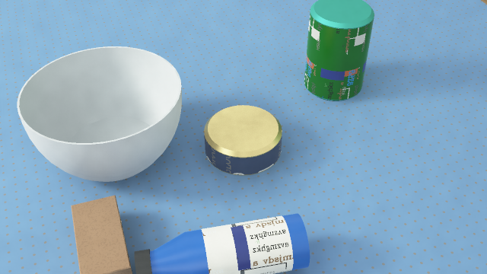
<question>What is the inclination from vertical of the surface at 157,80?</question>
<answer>Approximately 12°.</answer>
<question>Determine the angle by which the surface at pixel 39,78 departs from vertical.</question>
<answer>Approximately 2°.</answer>
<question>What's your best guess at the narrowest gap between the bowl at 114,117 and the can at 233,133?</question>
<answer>Approximately 30 millimeters.</answer>
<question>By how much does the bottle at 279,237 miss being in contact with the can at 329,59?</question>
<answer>Approximately 215 millimeters.</answer>
